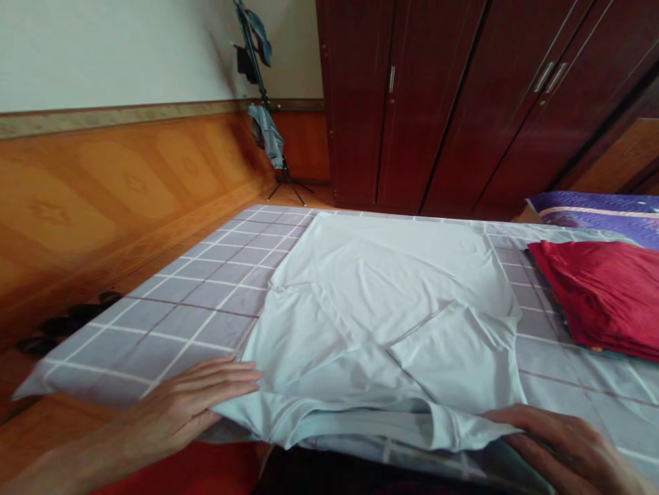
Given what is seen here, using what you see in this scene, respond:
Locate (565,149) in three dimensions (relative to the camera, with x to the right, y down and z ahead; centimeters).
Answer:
(126.4, -69.5, 98.6)

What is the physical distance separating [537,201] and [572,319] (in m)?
0.98

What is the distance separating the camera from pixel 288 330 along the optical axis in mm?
330

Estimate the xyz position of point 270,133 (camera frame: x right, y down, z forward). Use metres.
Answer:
(-0.404, -1.047, 1.527)

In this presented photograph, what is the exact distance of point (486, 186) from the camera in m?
1.33

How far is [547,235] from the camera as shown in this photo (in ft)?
1.46

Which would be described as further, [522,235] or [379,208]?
[379,208]

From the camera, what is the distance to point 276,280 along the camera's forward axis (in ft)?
1.37

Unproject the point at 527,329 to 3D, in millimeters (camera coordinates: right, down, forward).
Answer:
(289, 159, 282)

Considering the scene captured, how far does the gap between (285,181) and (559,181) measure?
1970mm

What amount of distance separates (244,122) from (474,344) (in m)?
2.23

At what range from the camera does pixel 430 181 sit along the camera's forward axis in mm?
1448

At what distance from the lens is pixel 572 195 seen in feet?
2.80

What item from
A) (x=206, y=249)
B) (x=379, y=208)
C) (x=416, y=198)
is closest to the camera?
(x=206, y=249)

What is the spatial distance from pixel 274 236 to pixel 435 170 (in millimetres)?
1377

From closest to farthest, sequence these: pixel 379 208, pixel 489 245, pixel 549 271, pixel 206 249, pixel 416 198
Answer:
pixel 549 271, pixel 489 245, pixel 206 249, pixel 416 198, pixel 379 208

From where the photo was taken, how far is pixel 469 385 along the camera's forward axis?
0.791ft

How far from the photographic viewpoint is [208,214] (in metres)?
1.86

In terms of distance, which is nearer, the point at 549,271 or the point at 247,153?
the point at 549,271

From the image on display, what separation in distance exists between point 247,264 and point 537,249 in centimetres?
59.2

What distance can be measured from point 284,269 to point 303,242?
4.10 inches

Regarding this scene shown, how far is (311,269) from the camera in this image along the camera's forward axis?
17.03 inches

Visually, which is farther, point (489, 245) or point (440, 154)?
point (440, 154)
